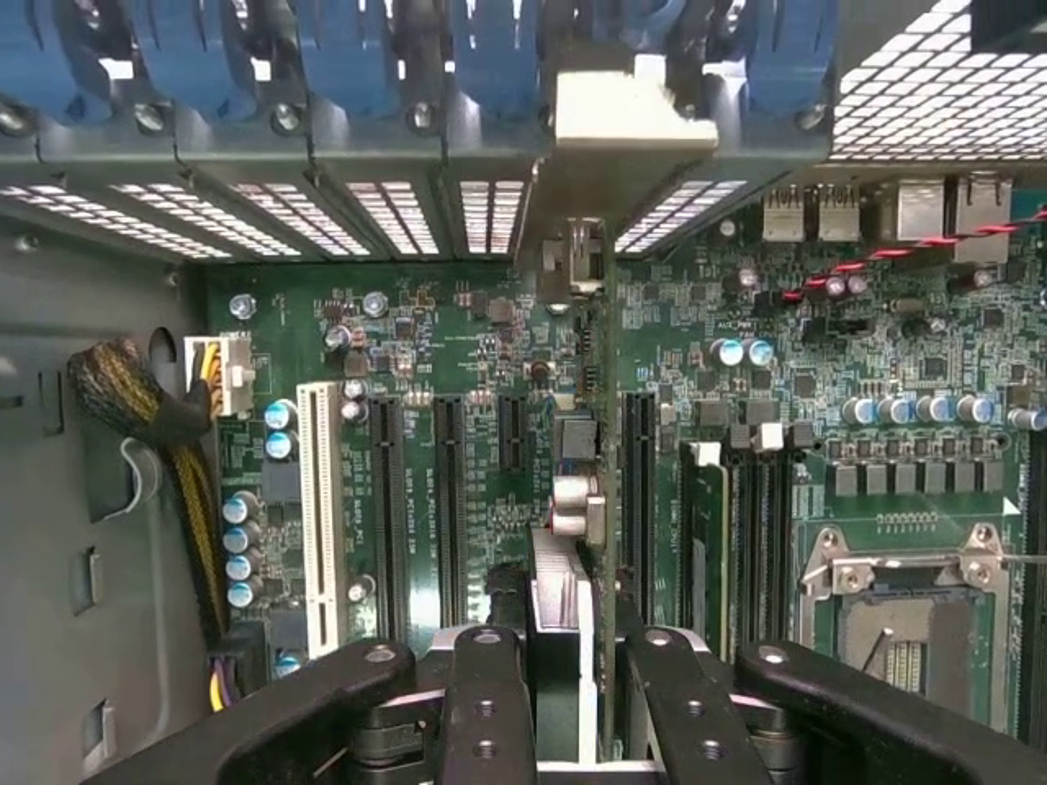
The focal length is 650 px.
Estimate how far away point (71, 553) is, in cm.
14.6
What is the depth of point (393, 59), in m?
0.09
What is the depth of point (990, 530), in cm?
22.3
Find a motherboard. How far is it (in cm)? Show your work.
Position in the image: (826, 448)
Opposite edges: (218, 435), (1027, 481)
Size in the image = sqrt((1027 - 218)**2 + (481 - 435)**2) = 810 px
Real size ~ 27.7 cm
Distance = focal length * real size / size in the image = 650 * 27.7 / 810 = 22.2 cm
